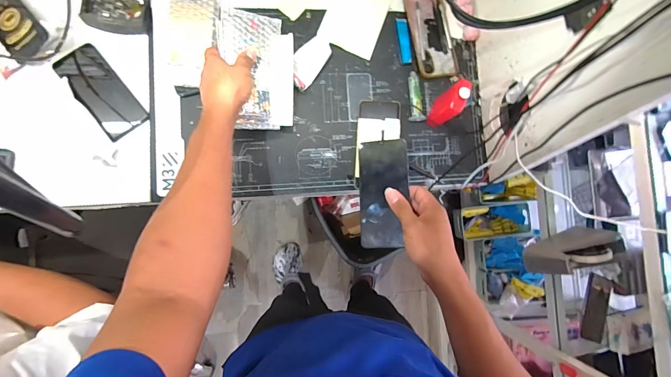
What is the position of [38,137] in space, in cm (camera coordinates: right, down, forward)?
(-47.9, -8.3, 55.2)

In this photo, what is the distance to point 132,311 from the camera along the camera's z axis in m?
0.298

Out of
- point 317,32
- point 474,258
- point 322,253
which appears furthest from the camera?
point 322,253

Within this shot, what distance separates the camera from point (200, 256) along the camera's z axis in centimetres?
35.6

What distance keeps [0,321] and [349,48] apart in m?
0.684

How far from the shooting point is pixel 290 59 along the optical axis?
549mm

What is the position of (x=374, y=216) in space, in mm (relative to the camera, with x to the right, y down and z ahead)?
(56, 40, 478)

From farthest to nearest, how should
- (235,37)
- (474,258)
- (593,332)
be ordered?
(474,258) → (593,332) → (235,37)

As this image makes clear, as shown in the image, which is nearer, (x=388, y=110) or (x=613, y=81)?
(x=613, y=81)

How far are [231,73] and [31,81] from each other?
35.2 centimetres

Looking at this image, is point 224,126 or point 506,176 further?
point 506,176

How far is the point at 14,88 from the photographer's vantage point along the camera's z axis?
54.3cm

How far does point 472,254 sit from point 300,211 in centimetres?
65.1

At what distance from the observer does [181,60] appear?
21.82 inches

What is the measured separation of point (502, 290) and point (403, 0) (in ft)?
2.812

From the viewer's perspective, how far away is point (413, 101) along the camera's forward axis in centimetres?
59.6

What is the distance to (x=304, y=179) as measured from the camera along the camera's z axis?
1.915ft

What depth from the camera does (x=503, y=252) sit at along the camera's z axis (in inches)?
39.72

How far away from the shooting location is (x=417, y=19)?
60.5 cm

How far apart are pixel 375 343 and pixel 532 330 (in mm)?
954

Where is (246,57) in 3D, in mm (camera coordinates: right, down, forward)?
(-136, -203, 512)

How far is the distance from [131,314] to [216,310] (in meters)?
1.077

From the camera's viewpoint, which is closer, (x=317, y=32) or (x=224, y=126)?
(x=224, y=126)
